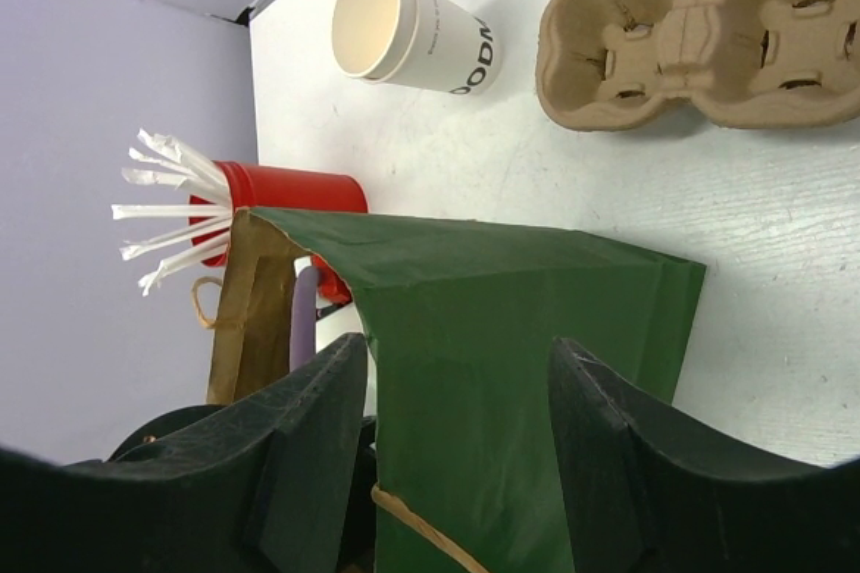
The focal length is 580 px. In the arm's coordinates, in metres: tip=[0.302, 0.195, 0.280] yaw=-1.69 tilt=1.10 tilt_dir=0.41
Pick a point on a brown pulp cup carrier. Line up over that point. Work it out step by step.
Brown pulp cup carrier: pixel (790, 35)
Spot straight below the gripper: (784, 311)
Offset right in the image ≈ 0.008 m
Offset up in the image ≈ 0.160 m
Image right, in the arm's axes = (cos(yaw), sin(yaw)) = (cos(-1.69), sin(-1.69)) = (-0.119, -0.993)
Image up, in the arm's axes = (-sin(yaw), cos(yaw)) = (0.993, -0.119)
Move = offset right × image right + offset up × image up = 0.008 × (-0.119, -0.993) + 0.160 × (0.993, -0.119) = (0.158, -0.027) m
Target = tip + move = (0.302, 0.195) + (0.158, -0.027) = (0.460, 0.168) m
Length of the move = √(0.158² + (-0.027)²) = 0.160 m
Lined up to begin with (within 0.02 m)? 0.160 ≥ 0.02, so no
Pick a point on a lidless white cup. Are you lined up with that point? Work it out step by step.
Lidless white cup: pixel (399, 34)
Spot straight below the gripper: (784, 311)
Offset right in the image ≈ -0.212 m
Offset up in the image ≈ 0.192 m
Image right, in the arm's axes = (cos(yaw), sin(yaw)) = (cos(-1.69), sin(-1.69)) = (-0.119, -0.993)
Image up, in the arm's axes = (-sin(yaw), cos(yaw)) = (0.993, -0.119)
Move = offset right × image right + offset up × image up = -0.212 × (-0.119, -0.993) + 0.192 × (0.993, -0.119) = (0.216, 0.188) m
Target = tip + move = (0.302, 0.195) + (0.216, 0.188) = (0.518, 0.383) m
Length of the move = √(0.216² + 0.188²) = 0.286 m
Lined up (within 0.02 m)? 0.286 ≥ 0.02, so no
